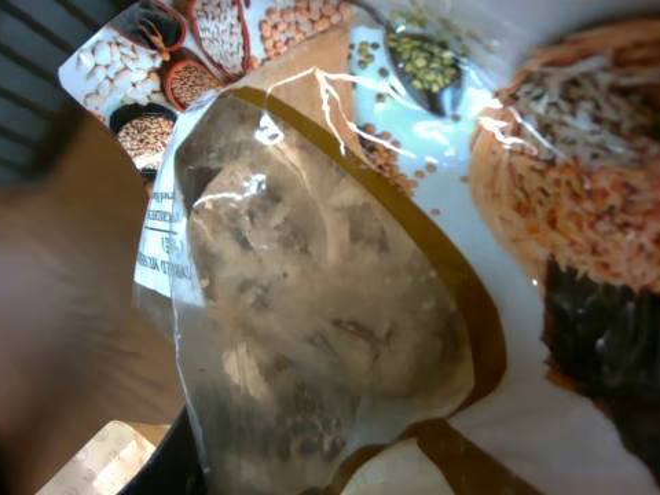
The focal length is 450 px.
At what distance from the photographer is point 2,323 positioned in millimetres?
490

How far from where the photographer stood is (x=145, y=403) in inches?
15.47

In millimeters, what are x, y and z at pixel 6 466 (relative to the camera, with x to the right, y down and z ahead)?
(-340, 231, 438)

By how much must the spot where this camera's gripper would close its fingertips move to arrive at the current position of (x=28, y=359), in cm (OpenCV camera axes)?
(-32.4, 8.9, 36.7)

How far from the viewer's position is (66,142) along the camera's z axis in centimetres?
50.3

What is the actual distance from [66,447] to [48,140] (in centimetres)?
33.1

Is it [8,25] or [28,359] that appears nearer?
[8,25]

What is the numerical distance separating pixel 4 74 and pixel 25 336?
0.278 meters

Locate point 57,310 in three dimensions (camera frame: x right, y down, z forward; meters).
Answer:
(-0.298, 0.068, 0.461)

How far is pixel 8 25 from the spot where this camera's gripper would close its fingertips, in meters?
0.478

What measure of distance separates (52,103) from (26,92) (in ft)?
0.102

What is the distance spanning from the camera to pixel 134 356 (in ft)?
1.341

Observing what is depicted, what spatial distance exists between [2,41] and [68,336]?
29.4 cm

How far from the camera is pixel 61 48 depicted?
438 millimetres

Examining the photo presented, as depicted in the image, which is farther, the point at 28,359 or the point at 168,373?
the point at 28,359

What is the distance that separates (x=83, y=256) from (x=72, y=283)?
3.2cm

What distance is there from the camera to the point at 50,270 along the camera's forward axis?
0.480 metres

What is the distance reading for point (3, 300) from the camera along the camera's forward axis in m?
0.500

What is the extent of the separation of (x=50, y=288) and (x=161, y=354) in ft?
0.604

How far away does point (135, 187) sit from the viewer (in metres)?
0.457

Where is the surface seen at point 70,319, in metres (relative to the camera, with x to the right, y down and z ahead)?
(-0.276, 0.077, 0.450)

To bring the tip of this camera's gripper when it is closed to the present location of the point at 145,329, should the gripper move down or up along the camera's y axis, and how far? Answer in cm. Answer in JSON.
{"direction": "down", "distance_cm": 4.4}

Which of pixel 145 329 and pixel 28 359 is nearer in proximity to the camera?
pixel 145 329

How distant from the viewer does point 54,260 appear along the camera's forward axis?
481 mm
